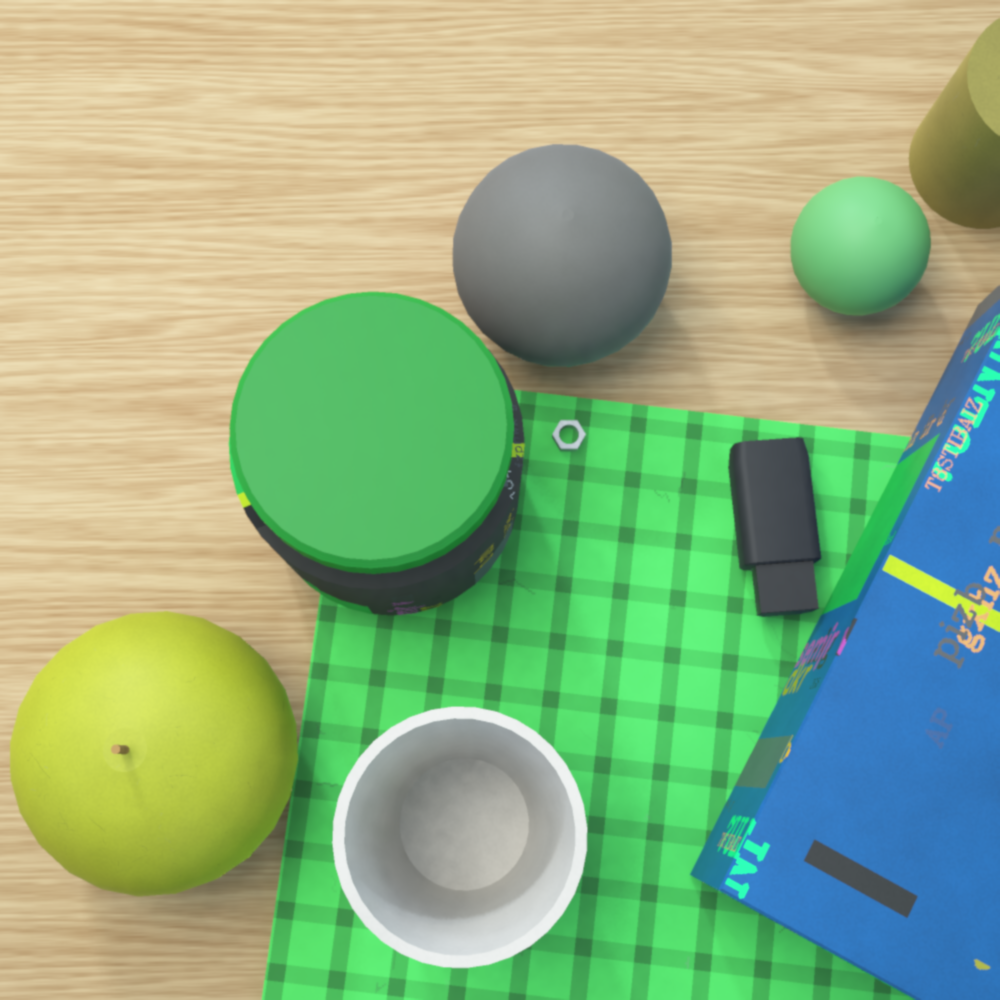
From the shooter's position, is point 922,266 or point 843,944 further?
point 922,266

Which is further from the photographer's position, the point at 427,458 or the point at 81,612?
the point at 81,612

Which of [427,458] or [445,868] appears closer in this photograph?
[427,458]

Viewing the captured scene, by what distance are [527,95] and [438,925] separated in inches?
11.27

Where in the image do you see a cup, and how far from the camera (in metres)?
[459,837], 0.456 metres

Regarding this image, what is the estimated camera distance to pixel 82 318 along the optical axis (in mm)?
493

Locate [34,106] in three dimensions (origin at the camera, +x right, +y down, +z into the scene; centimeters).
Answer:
(-16.5, -14.0, 50.7)

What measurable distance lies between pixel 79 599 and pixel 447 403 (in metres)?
0.164

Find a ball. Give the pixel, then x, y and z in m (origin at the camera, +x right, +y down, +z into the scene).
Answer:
(860, 246), at (0.115, -0.081, 0.454)

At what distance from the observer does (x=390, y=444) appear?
385 mm

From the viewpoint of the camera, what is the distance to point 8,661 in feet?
1.544

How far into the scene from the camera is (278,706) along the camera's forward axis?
41.9 cm

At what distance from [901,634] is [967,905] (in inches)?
3.04

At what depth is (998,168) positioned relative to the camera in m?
0.457

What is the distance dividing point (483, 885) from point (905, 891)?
13.1 cm

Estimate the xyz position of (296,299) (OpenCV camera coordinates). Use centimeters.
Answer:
(-7.0, -6.9, 49.5)

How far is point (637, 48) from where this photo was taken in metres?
0.513

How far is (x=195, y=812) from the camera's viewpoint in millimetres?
394

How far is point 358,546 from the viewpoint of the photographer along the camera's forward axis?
1.246ft
